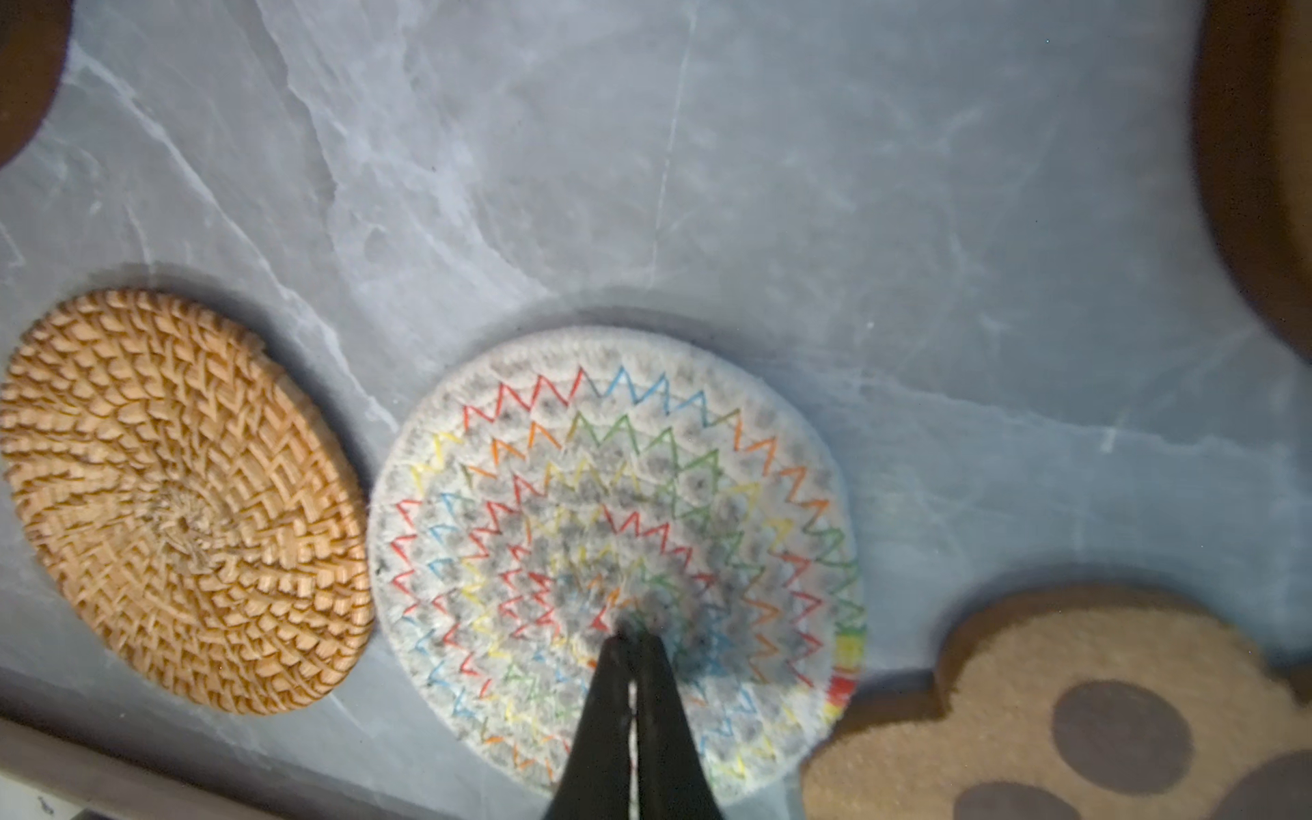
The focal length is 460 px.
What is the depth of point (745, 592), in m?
0.089
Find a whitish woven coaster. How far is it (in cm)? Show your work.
Location: (617, 511)
Endpoints: (369, 548), (860, 578)
Span in the image = √((860 - 369)² + (578 - 548)²) = 492 px
True span ≈ 10.3 cm
Distance from the camera = focal length × true span / span in the image = 460 × 10.3 / 492 = 9.6 cm
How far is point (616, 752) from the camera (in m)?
0.065
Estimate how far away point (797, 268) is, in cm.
8.0
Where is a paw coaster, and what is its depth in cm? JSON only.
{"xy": [1064, 695], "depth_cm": 8.2}
